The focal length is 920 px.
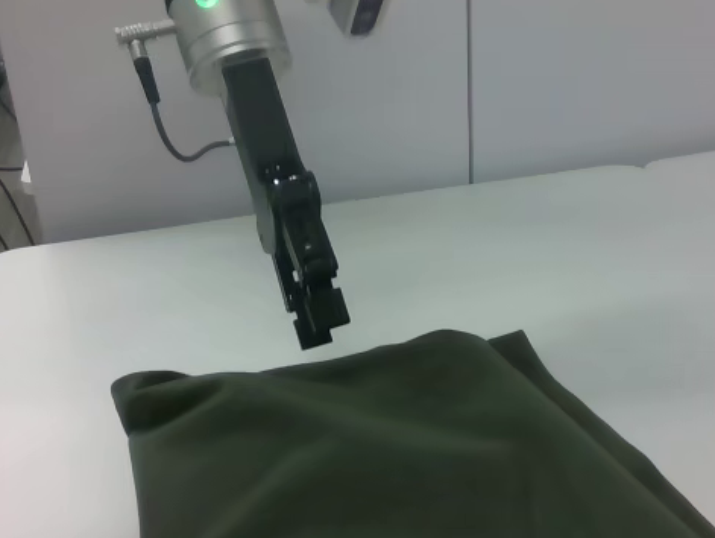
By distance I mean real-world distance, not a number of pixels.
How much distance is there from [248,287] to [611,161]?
1.408 ft

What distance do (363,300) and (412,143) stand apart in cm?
27.6

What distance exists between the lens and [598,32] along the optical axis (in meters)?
0.873

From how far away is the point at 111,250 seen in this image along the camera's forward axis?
2.563ft

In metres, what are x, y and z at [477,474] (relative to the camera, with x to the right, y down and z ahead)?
(0.055, 0.095, 0.422)

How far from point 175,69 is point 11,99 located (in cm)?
14.2

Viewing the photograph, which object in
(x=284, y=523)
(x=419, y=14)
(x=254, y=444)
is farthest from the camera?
(x=419, y=14)

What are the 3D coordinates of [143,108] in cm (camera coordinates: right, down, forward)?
(-18.9, -14.1, 82.2)

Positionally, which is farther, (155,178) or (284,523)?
(155,178)

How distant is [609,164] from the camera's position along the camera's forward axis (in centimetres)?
92.1

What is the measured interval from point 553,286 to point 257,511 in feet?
1.020

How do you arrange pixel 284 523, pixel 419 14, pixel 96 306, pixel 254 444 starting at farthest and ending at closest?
pixel 419 14 > pixel 96 306 > pixel 254 444 > pixel 284 523

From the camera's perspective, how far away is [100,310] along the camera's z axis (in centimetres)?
66.1

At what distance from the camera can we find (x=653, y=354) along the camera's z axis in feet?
1.756

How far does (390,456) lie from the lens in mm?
436

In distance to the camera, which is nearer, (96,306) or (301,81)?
(96,306)

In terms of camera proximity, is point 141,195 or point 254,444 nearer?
point 254,444

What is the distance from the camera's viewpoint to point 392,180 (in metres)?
0.885

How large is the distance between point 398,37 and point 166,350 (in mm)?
395

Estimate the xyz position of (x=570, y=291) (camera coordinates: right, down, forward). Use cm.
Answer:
(14.6, 1.5, 63.1)

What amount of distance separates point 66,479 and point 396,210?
435 millimetres

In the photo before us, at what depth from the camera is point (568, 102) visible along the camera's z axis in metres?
0.893

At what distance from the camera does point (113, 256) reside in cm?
76.5
